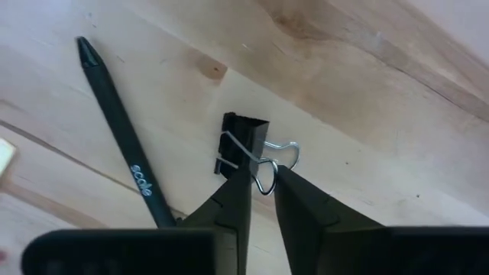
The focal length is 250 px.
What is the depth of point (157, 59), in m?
0.114
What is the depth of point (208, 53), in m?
0.112
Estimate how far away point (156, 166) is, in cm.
13.4
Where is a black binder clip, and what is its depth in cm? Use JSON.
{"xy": [244, 143], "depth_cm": 11.5}
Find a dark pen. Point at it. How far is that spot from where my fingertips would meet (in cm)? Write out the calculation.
Where the fingertips would meet: pixel (267, 179), depth ≈ 10.9 cm
Dark pen: pixel (121, 145), depth ≈ 12.4 cm
Ahead = object depth - fingertip depth = 12.4 - 10.9 = 1.5 cm
Right of the fingertips ≈ -7.1 cm
Down from the fingertips ≈ -1.4 cm
Straight-line distance = √(ahead² + right² + down²) = √(1.5² + (-7.1)² + (-1.4)²) = 7.4 cm
